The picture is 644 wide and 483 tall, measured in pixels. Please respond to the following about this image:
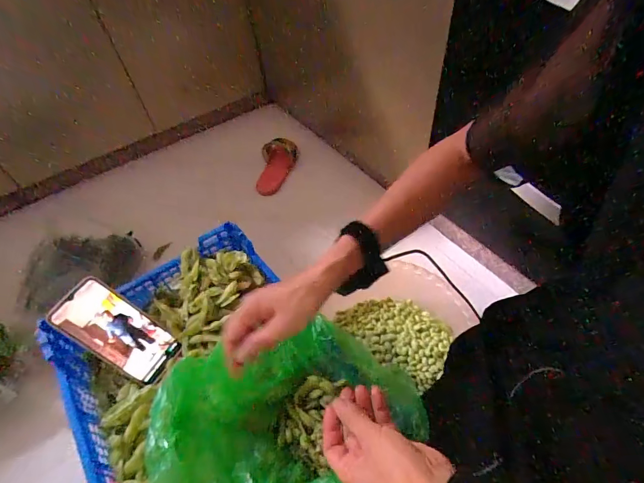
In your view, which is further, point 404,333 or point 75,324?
point 404,333

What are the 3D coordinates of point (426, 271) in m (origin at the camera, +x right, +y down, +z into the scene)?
(0.199, 0.057, 0.684)

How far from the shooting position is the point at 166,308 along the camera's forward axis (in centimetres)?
52.9

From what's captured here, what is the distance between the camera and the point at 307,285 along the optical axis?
356 mm

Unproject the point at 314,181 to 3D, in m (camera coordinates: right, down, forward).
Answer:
(-0.022, -0.185, 1.109)

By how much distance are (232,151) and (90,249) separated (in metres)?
0.435

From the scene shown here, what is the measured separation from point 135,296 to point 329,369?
0.312 m

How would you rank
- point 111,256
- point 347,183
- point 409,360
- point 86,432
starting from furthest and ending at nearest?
point 347,183
point 111,256
point 409,360
point 86,432

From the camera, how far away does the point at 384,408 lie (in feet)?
1.138

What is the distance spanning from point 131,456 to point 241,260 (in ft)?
0.886

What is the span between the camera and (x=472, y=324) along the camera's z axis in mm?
637

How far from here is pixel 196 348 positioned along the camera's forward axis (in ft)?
1.651

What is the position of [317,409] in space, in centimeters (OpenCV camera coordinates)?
(-0.6, 21.4, 45.7)

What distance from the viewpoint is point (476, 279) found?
31.02 inches

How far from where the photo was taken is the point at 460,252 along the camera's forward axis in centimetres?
85.3

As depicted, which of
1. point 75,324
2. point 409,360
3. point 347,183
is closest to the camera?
point 75,324

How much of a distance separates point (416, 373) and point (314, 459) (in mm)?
266

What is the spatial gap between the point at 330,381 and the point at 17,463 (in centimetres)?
63.5

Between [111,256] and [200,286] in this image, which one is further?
[111,256]

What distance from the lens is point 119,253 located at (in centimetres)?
85.4

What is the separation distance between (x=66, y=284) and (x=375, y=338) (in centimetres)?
66.9

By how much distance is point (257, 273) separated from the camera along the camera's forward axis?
21.21 inches
